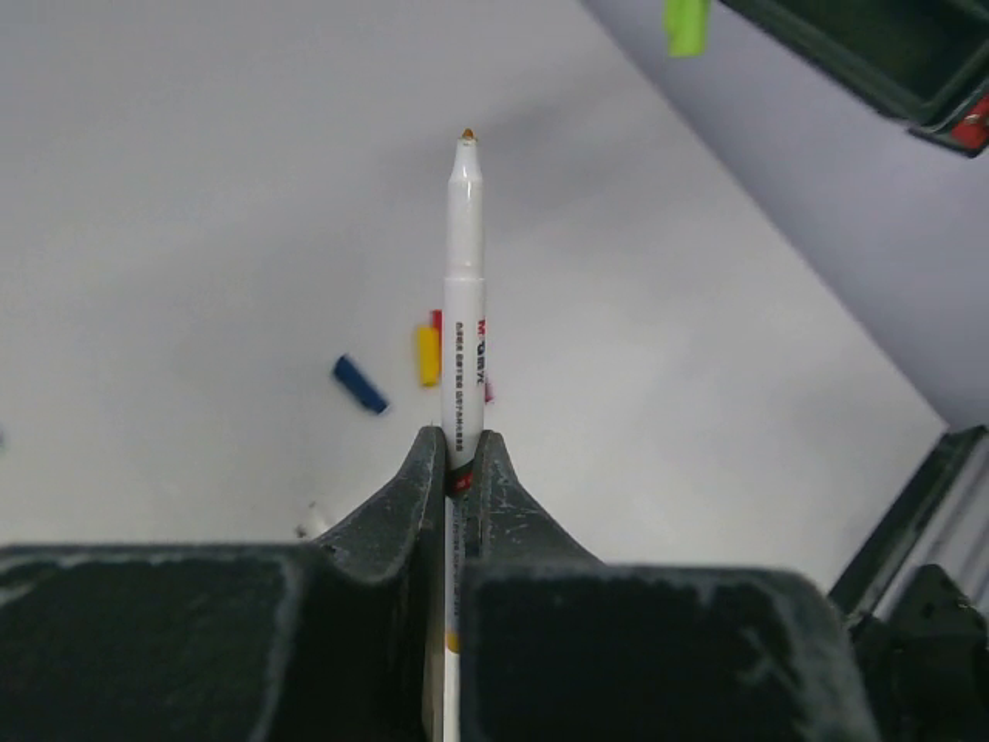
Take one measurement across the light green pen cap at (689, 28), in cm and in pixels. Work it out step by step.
Physical size: about 1.1 cm
Opposite edges: (665, 28), (705, 28)
Size in the image = 705 - 665 = 40 px
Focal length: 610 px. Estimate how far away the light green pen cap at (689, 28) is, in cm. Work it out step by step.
Depth = focal length * physical size / size in the image = 610 * 1.1 / 40 = 16.8 cm
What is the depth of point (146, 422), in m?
0.325
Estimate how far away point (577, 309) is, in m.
0.465
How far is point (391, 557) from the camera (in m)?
0.078
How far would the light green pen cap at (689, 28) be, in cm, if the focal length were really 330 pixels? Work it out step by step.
Depth = focal length * physical size / size in the image = 330 * 1.1 / 40 = 9.1 cm
